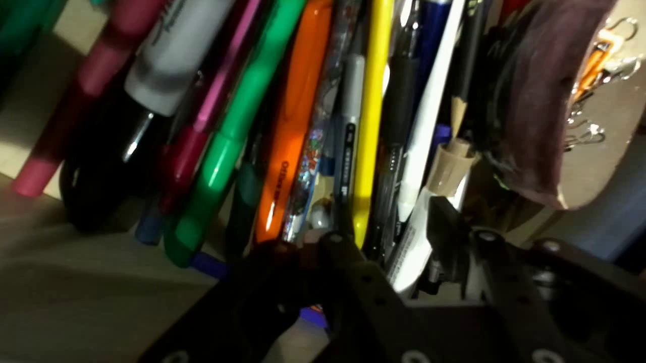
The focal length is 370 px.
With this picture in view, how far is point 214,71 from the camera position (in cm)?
12.3

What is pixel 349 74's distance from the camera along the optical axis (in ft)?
0.463

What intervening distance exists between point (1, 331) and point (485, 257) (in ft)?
0.421

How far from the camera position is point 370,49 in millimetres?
137

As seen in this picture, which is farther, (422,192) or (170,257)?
(422,192)

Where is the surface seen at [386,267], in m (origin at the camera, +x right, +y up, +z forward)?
(0.034, -0.047, 0.206)

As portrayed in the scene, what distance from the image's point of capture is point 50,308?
0.095 meters

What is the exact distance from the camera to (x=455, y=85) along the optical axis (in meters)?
0.168

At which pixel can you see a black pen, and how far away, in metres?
[398,103], 0.153 metres

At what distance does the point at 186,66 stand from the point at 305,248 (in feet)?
0.226

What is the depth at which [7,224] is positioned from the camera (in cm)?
10.6

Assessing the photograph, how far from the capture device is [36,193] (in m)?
0.118

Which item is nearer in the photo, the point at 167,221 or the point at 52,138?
the point at 52,138

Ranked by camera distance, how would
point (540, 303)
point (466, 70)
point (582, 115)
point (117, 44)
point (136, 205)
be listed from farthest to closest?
point (582, 115) > point (466, 70) > point (136, 205) > point (117, 44) > point (540, 303)

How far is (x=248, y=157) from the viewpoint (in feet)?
0.497

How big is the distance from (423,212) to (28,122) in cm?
16.0

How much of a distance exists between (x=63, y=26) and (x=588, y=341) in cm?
18.1

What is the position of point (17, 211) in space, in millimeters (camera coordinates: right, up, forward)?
(-93, -8, 112)
